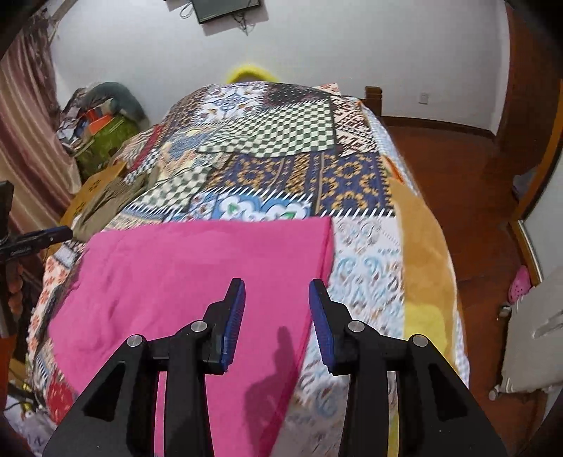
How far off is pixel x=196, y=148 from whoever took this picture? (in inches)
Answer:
15.7 inches.
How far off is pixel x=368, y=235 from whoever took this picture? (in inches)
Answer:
8.9 inches.
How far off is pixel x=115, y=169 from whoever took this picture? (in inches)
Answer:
28.7 inches.
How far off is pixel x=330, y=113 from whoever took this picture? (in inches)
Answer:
16.4 inches.
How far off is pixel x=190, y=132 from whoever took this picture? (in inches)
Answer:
20.9 inches.
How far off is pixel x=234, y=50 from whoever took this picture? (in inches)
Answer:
39.5 inches.
